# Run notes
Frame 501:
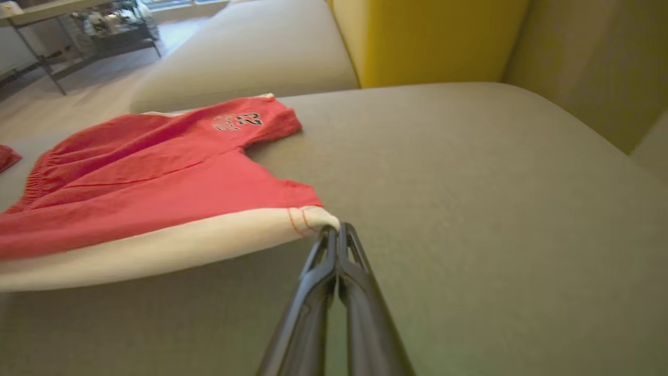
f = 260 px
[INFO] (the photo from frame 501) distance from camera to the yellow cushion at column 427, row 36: 50.0 cm
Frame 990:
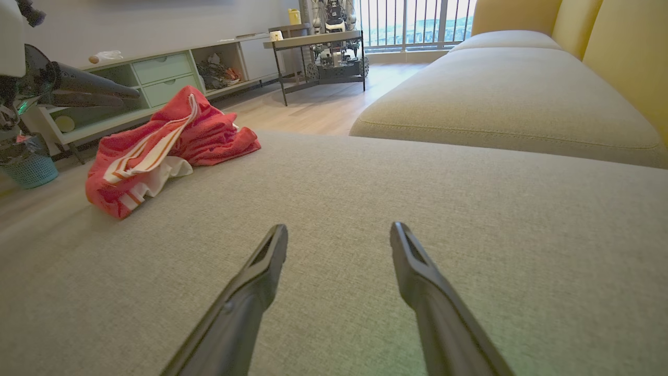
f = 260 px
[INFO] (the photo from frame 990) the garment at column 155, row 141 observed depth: 30.0 cm
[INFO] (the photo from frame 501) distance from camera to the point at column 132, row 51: 211.2 cm
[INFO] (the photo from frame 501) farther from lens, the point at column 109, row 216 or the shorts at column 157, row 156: the shorts at column 157, row 156
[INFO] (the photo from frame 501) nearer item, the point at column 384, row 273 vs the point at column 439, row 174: the point at column 384, row 273
